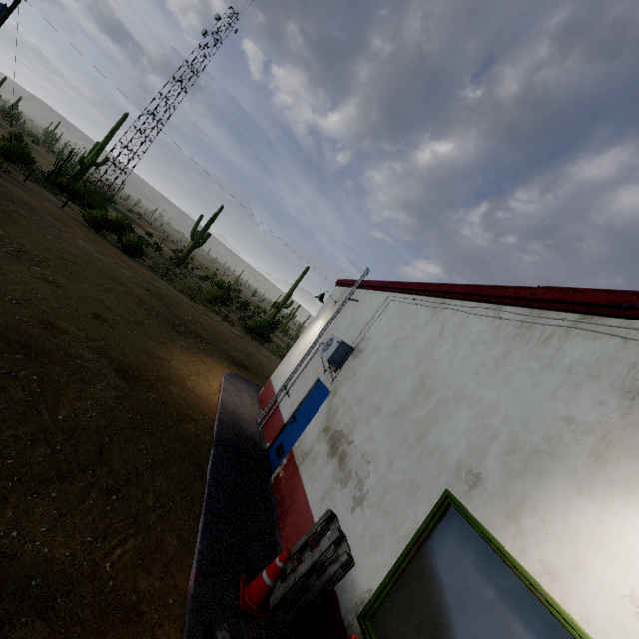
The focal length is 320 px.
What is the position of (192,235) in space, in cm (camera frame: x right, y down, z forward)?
(-1525, -1011, 3828)

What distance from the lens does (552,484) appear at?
2590 millimetres

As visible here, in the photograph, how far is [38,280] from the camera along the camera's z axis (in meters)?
8.05

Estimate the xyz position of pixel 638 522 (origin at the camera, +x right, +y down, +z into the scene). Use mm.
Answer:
(2081, 1325, 2084)

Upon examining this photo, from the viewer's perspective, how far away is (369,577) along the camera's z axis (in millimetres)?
3422

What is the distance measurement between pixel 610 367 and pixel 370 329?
448 centimetres

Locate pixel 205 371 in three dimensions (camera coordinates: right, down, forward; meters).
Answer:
(-3.63, 1.67, 10.16)

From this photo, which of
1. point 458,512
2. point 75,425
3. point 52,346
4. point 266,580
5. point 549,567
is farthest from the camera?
point 52,346

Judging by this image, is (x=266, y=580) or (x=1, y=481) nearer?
(x=1, y=481)

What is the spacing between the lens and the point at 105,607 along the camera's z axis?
9.25 feet

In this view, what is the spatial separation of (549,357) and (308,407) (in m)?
5.18

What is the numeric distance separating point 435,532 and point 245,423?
240 inches

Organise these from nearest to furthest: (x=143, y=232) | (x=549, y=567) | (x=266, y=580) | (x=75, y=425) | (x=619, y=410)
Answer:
(x=549, y=567), (x=619, y=410), (x=266, y=580), (x=75, y=425), (x=143, y=232)

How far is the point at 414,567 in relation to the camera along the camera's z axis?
315cm

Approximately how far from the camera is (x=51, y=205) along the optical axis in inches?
777

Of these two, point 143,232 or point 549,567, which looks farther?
point 143,232

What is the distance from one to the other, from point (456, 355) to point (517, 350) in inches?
33.1

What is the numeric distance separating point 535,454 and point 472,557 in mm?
1054

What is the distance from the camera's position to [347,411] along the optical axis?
5.77m

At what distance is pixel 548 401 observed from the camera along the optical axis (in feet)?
9.86

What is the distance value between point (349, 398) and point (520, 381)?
3.15 m

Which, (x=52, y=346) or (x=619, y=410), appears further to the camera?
(x=52, y=346)

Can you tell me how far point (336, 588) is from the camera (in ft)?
12.1
